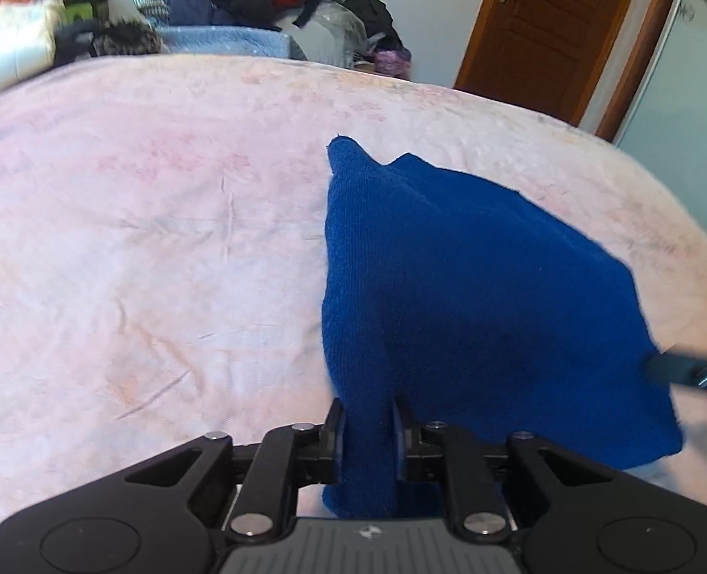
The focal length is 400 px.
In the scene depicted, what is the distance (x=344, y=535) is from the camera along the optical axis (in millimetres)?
55

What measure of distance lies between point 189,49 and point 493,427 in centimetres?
91.6

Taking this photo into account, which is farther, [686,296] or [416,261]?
[686,296]

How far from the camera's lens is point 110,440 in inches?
5.55

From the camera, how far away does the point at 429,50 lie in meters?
1.998

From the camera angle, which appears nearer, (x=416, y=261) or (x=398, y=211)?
(x=416, y=261)

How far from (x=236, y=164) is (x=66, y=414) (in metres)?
0.237

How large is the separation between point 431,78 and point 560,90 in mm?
839

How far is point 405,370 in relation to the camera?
0.527 ft

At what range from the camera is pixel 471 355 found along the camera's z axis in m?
0.174

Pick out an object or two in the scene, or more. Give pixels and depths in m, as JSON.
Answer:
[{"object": "brown door", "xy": [549, 29], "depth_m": 1.786}]

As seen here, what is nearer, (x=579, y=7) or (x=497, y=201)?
(x=497, y=201)

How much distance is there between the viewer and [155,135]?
12.98 inches

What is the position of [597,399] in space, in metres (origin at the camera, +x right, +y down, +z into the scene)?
(0.128, 0.058, 0.174)

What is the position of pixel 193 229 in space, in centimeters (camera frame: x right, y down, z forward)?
(-10.5, -3.8, 24.5)

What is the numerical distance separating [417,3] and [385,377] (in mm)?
2351

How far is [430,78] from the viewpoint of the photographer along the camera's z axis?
6.958 feet

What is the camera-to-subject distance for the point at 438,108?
0.541 meters
